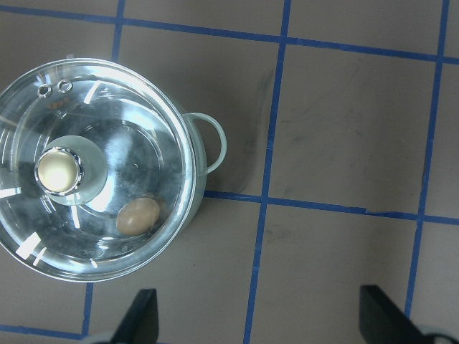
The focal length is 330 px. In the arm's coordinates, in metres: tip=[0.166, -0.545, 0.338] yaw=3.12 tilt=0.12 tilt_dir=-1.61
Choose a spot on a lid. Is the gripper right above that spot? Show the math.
Lid: pixel (97, 172)
Where the gripper would land: (239, 216)
Offset right in the picture ≈ -0.141 m
Offset up in the picture ≈ 0.065 m
Picture right, in the arm's axes = (cos(yaw), sin(yaw)) = (cos(3.12), sin(3.12)) = (-1.000, 0.022)
Picture up, in the arm's axes = (-sin(yaw), cos(yaw)) = (-0.022, -1.000)
Move = offset right × picture right + offset up × picture up = -0.141 × (-1.000, 0.022) + 0.065 × (-0.022, -1.000) = (0.140, -0.068) m
Goal = tip + move = (0.166, -0.545) + (0.140, -0.068) = (0.306, -0.613) m
Distance to move = √(0.140² + (-0.068)²) = 0.156 m
Lined up (within 0.02 m)? 0.156 ≥ 0.02, so no
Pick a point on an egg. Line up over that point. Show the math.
Egg: pixel (138, 216)
Where the gripper would land: (239, 216)
Offset right in the picture ≈ -0.126 m
Offset up in the picture ≈ 0.012 m
Picture right, in the arm's axes = (cos(yaw), sin(yaw)) = (cos(3.12), sin(3.12)) = (-1.000, 0.022)
Picture up, in the arm's axes = (-sin(yaw), cos(yaw)) = (-0.022, -1.000)
Move = offset right × picture right + offset up × picture up = -0.126 × (-1.000, 0.022) + 0.012 × (-0.022, -1.000) = (0.126, -0.015) m
Goal = tip + move = (0.166, -0.545) + (0.126, -0.015) = (0.292, -0.560) m
Distance to move = √(0.126² + (-0.015)²) = 0.127 m
Already lined up (within 0.02 m)? 0.127 ≥ 0.02, so no
